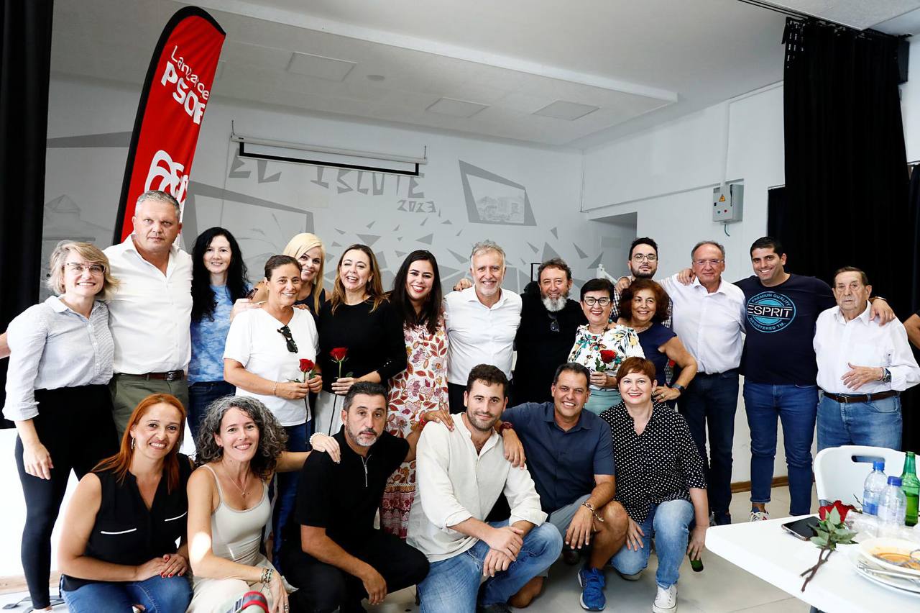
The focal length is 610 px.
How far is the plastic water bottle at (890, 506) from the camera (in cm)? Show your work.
Opposite edges: (894, 476), (890, 536)
Actual size ≈ 18.0 cm
Apparent size = sqrt((894 - 890)^2 + (536 - 476)^2) = 60 px
Depth = focal length * actual size / apparent size = 610 * 18.0 / 60 = 183.0 cm
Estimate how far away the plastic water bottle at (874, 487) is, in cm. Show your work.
Opposite edges: (882, 460), (864, 514)
Actual size ≈ 17.7 cm
Apparent size = sqrt((882 - 864)^2 + (514 - 460)^2) = 57 px
Depth = focal length * actual size / apparent size = 610 * 17.7 / 57 = 189.4 cm
